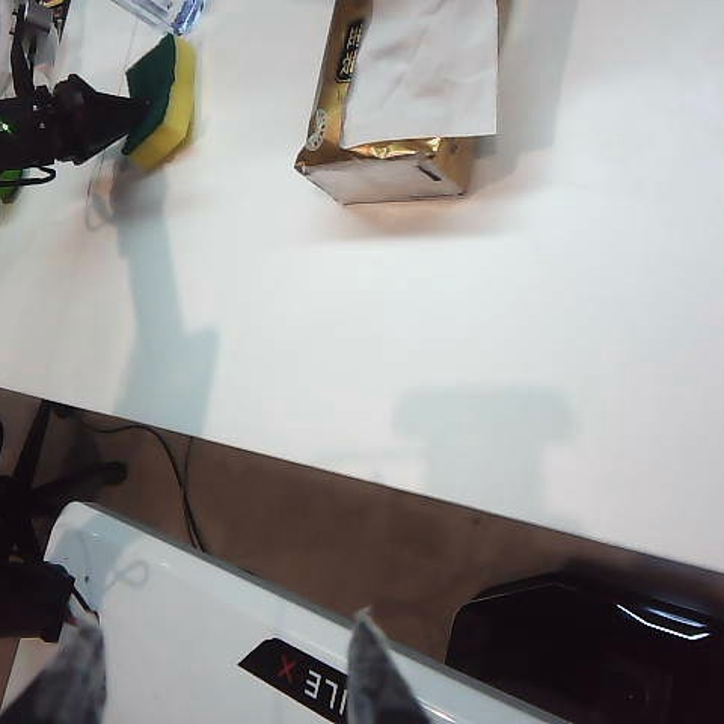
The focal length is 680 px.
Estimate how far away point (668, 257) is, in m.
0.322
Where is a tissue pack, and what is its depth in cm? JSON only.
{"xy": [395, 169], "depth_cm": 39.5}
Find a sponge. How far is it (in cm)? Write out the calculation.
Position in the image: (160, 76)
Endpoints: (156, 165), (163, 37)
Size in pixels = √((163 − 156)² + (165 − 37)²) = 128 px
True size ≈ 11.5 cm
Depth = focal length × true size ÷ size in pixels = 680 × 11.5 ÷ 128 = 61.1 cm
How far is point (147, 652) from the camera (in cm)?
52.3
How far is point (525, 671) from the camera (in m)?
1.003
